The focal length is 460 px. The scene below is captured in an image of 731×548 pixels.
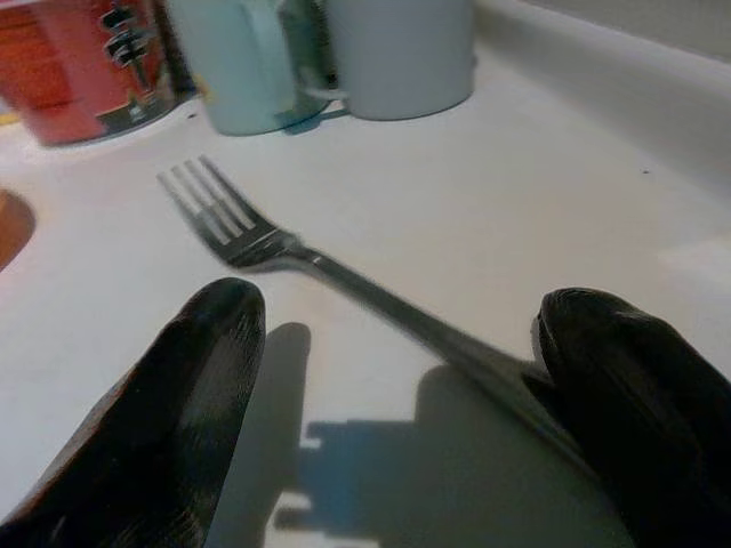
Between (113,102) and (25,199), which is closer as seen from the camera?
(25,199)

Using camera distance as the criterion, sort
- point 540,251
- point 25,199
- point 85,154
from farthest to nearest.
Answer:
point 85,154 > point 25,199 > point 540,251

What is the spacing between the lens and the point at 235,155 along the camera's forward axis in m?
0.254

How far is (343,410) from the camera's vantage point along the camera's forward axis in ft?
0.365

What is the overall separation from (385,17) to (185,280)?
0.155 meters

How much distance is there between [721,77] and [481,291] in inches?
4.12

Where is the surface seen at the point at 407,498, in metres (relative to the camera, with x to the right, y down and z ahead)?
(0.009, 0.046, 0.093)

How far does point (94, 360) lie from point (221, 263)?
52 mm

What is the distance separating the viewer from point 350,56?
0.242 m

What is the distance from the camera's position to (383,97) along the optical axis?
0.249m

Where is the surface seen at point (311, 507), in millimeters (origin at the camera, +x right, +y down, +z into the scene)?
(-11, 49, 95)

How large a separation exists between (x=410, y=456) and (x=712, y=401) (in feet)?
0.189

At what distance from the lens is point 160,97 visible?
13.12 inches

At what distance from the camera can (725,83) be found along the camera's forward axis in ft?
0.473

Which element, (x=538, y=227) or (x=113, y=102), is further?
(x=113, y=102)

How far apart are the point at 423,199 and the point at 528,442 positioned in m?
0.106

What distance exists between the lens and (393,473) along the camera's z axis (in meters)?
0.097

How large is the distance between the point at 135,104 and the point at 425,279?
0.899 ft

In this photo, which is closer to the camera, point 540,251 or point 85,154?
point 540,251

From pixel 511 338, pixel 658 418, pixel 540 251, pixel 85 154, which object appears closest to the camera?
pixel 658 418

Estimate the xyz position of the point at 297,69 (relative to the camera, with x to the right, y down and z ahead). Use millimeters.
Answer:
(-34, -106, 246)

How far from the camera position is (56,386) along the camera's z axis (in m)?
0.135

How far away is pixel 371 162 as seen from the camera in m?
0.217
